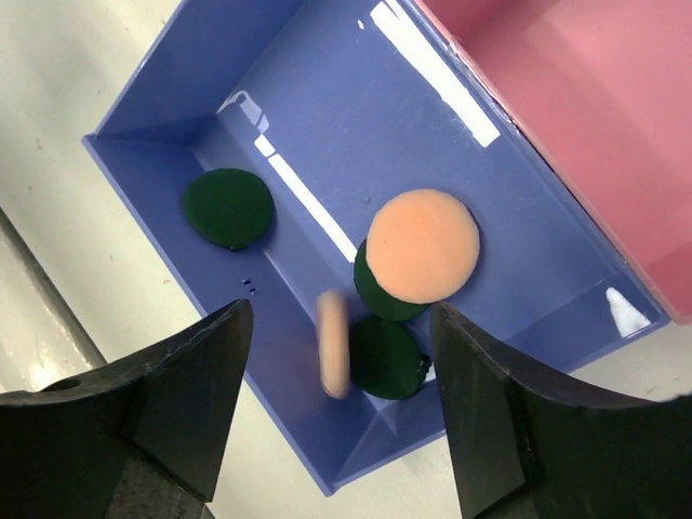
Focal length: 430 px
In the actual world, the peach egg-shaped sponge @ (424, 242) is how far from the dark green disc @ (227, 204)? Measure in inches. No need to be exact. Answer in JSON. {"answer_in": 5}
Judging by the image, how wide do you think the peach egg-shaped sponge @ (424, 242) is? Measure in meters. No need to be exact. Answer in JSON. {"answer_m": 0.06}
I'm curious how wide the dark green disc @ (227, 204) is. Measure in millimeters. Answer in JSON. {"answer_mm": 50}
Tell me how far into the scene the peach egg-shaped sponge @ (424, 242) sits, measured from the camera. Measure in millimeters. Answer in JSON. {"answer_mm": 216}
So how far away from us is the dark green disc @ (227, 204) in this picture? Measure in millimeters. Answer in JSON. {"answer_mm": 253}
